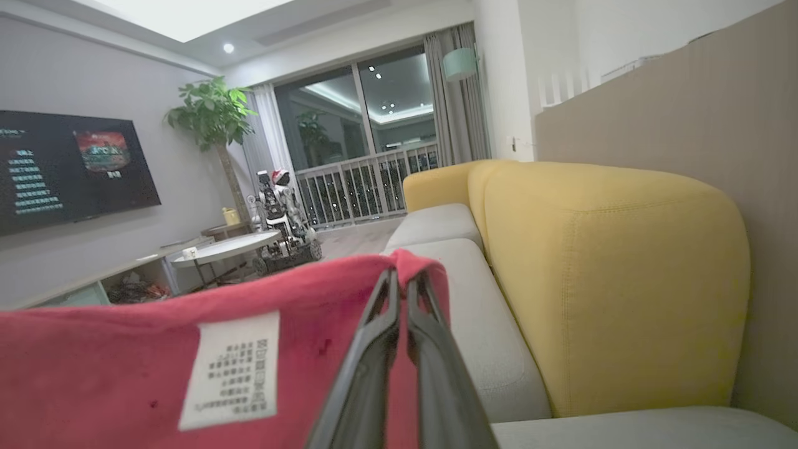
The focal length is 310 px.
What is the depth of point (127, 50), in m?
2.690
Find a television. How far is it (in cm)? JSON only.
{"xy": [68, 166], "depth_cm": 207.5}
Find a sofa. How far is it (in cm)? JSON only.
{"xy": [611, 280], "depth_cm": 45.6}
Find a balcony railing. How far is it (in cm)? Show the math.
Pixel: (367, 186)
Opposite edges: (364, 156), (378, 217)
Size in the image = √((378 - 364)² + (217 - 156)²) = 63 px
Physical size ≈ 80.6 cm
Distance = focal length · physical size / size in the image = 310 · 80.6 / 63 = 396.6 cm
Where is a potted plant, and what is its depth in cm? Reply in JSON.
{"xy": [212, 116], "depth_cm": 325.2}
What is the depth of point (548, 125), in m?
1.368
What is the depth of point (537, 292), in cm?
60.7
